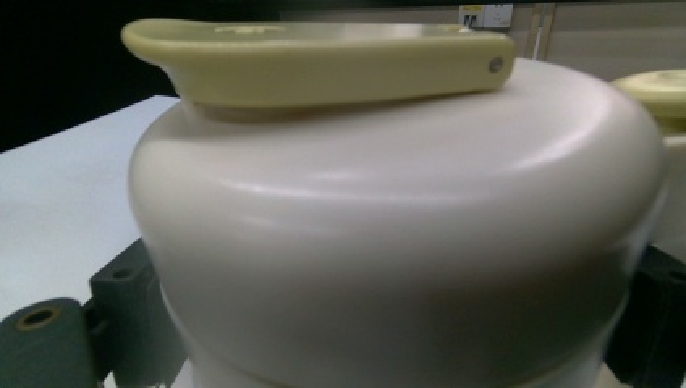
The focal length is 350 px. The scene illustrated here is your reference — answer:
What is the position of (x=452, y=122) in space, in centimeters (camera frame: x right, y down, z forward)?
(1.9, -1.3, 6.1)

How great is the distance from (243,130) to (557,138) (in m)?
0.05

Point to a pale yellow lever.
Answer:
(324, 60)

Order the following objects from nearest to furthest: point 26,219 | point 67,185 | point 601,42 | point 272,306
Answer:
point 272,306 → point 26,219 → point 67,185 → point 601,42

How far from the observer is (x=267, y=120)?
0.06m

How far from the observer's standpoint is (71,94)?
2.390 feet

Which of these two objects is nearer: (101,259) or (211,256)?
(211,256)

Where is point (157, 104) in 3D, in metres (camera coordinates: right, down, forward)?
(-0.274, -0.135, 0.521)

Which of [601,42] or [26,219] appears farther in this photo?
[601,42]

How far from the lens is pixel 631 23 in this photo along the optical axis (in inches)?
40.97

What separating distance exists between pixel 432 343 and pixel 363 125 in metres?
0.04

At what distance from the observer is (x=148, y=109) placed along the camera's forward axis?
1.671ft

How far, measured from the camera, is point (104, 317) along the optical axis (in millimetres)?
65

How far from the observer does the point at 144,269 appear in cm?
6.3

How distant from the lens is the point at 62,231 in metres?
0.26

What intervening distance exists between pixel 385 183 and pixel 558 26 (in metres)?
1.40

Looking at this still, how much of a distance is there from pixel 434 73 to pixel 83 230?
0.29 meters

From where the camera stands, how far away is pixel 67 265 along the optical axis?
23.1cm
